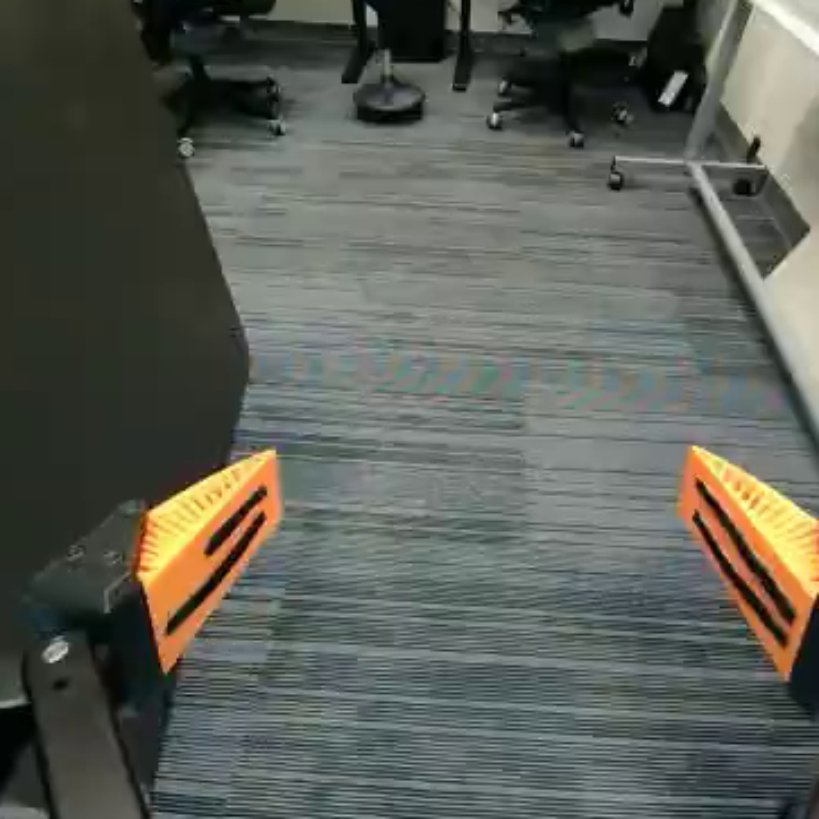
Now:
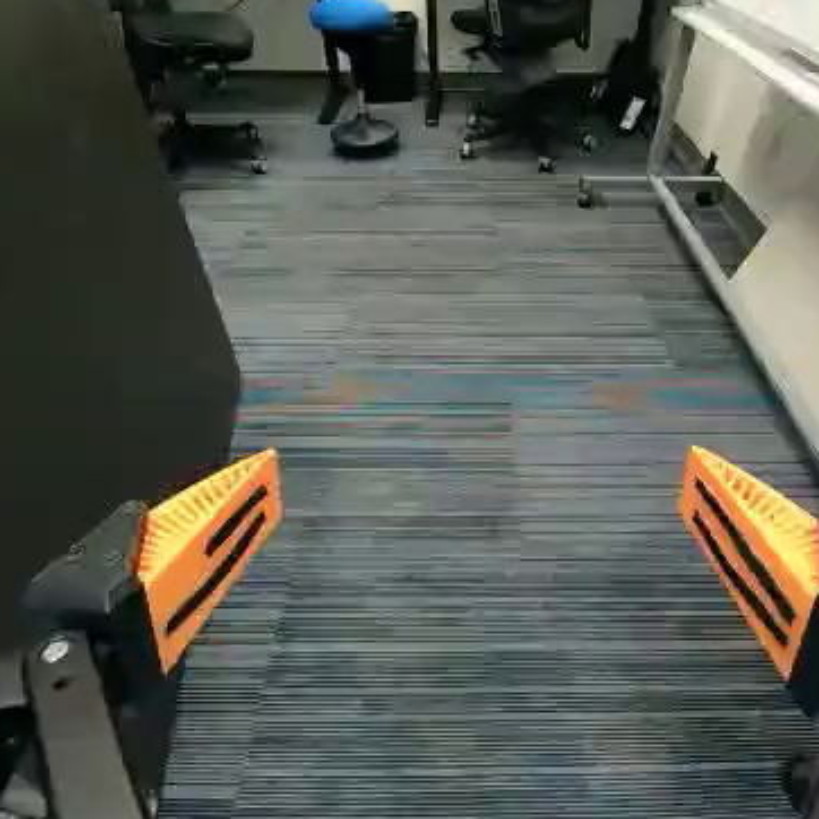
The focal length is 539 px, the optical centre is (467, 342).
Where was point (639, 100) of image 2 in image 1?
[681, 74]
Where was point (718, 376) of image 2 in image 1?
[743, 384]
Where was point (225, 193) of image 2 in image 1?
[241, 154]
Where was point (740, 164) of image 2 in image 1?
[787, 152]
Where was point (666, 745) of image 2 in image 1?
[663, 775]
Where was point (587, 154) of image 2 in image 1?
[620, 131]
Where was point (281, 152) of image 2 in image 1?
[301, 112]
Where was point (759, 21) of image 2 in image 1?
out of view
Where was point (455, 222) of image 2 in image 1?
[479, 199]
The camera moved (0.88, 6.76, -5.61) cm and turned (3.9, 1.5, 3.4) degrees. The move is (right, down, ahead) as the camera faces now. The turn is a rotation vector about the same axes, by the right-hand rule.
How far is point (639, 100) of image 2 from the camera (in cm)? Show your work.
In image 1: (681, 74)
Lens distortion: small
With the camera's turn undone = (681, 74) rotated by (-3.9, -1.5, -3.4) degrees = (644, 109)
Shift in y = 109 − 100 = 9 px, too small to triangulate
Depth ≈ 259.1 cm
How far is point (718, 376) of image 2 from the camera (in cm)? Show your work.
In image 1: (743, 384)
Lens distortion: small
With the camera's turn undone = (743, 384) rotated by (-3.9, -1.5, -3.4) degrees = (730, 404)
Shift in y = 404 − 376 = 28 px
Pixels from centre = 404 − 342 = 62 px
Depth = (focal length × move down − pixels from centre × move ahead) / shift = (539 × 6.76 − 62 × (-5.61)) / 28 = (3643.64 − (-347.82)) / 28 = 3991.46 / 28 = 142.6 cm
